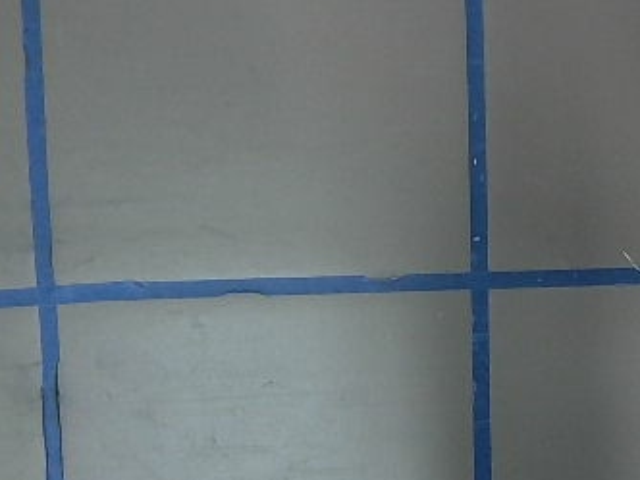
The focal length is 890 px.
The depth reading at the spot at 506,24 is 49 cm.
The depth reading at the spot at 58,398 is 52 cm.
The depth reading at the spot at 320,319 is 50 cm.
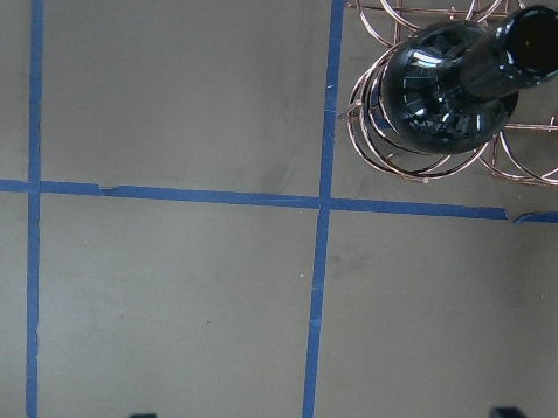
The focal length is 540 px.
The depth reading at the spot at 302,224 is 46 cm.
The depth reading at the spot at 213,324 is 47 cm.
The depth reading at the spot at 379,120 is 33 cm.
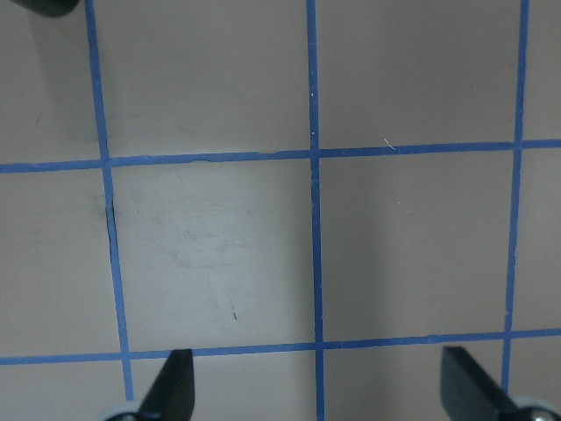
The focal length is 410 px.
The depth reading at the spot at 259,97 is 46 cm.
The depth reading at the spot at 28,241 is 48 cm.
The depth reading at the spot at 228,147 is 47 cm.
